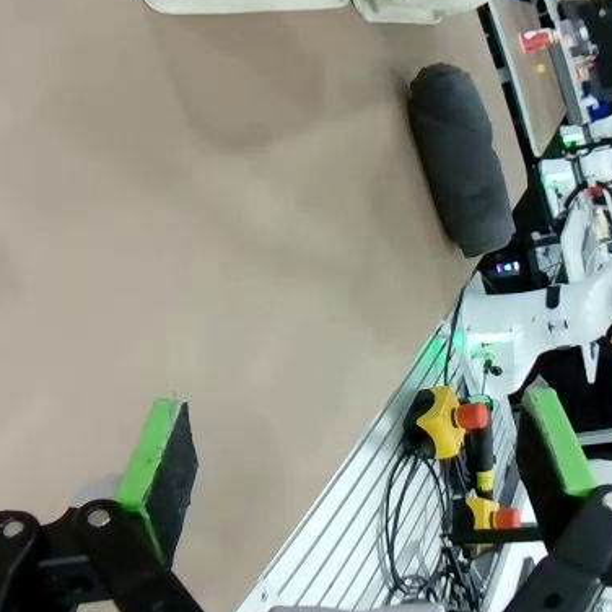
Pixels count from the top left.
(1) Find the true width of the grey towel @ column 463, row 157. [meters] Tell me briefly.
Solution: The grey towel @ column 463, row 157 is approximately 0.080 metres in width.
(2) The grey towel @ column 463, row 157 length, in meters? Tell me briefly.
Solution: The object referred to as the grey towel @ column 463, row 157 is roughly 0.212 metres long.
